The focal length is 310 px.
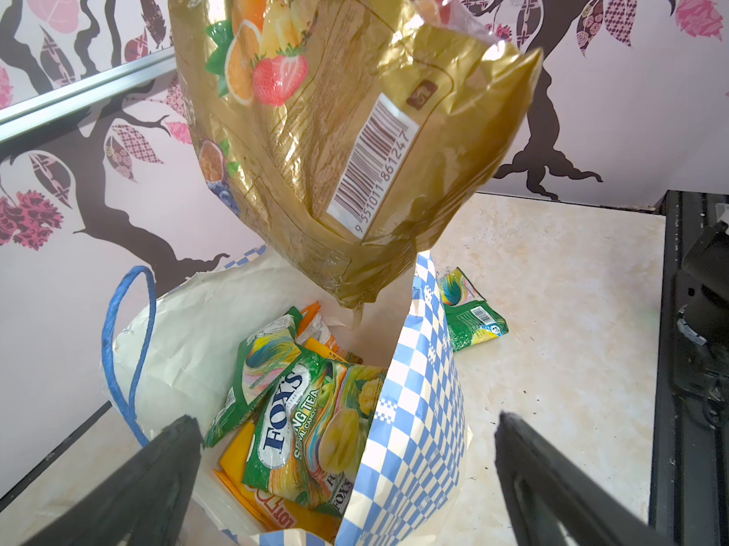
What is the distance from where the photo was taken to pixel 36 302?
0.447 meters

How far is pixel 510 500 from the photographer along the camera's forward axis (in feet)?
0.304

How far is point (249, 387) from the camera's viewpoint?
0.318 m

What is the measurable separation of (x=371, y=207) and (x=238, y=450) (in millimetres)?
288

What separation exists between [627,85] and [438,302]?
611mm

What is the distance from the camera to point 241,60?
0.523 ft

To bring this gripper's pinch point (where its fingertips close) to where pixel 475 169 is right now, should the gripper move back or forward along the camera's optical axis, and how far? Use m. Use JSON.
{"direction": "forward", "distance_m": 0.036}

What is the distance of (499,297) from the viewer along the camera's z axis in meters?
0.532

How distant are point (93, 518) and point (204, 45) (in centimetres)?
19.8

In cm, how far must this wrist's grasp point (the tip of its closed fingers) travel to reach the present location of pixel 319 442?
20.8

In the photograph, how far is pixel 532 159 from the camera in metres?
0.719

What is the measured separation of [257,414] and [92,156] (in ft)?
1.576

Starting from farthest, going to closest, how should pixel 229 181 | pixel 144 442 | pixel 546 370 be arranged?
1. pixel 546 370
2. pixel 144 442
3. pixel 229 181

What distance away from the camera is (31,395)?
18.38 inches

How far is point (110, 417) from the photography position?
20.20 inches

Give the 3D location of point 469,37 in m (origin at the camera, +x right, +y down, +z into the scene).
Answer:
(0.039, -0.082, 0.113)

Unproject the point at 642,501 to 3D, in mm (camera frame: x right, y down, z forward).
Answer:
(273, 212, 333)

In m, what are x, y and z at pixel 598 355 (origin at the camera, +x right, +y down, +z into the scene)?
(0.310, 0.102, 0.437)

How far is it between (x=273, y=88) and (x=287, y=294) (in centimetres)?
29.7

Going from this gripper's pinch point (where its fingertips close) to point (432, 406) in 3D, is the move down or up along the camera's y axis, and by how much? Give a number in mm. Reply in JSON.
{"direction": "down", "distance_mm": 36}

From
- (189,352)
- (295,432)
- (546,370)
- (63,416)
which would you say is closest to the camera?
(295,432)

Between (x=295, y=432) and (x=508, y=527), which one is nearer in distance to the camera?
(x=295, y=432)

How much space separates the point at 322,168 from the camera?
15.8cm

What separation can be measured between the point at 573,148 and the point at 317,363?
677mm

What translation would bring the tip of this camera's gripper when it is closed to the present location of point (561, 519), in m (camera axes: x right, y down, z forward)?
(0.050, 0.004, -0.024)

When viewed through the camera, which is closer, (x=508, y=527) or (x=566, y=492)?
(x=566, y=492)

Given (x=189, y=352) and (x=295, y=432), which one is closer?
(x=295, y=432)
